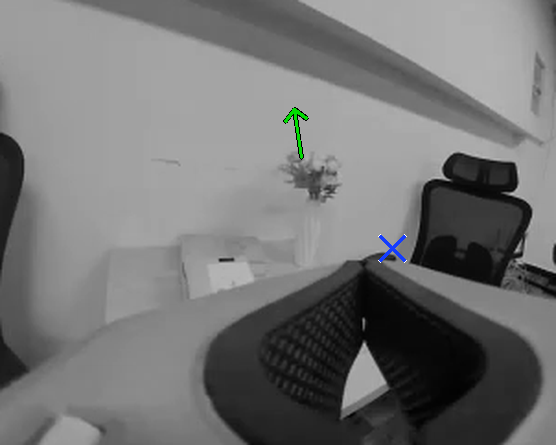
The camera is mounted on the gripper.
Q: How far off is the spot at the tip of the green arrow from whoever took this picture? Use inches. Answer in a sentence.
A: From the viewpoint of this photo, the spot at the tip of the green arrow is 34.9 inches away.
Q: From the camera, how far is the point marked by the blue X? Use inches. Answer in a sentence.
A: The camera sees the point marked by the blue X at a depth of 53.8 inches.
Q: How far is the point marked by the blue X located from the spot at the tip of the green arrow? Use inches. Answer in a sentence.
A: The point marked by the blue X and the spot at the tip of the green arrow sit about 34.7 inches from each other.
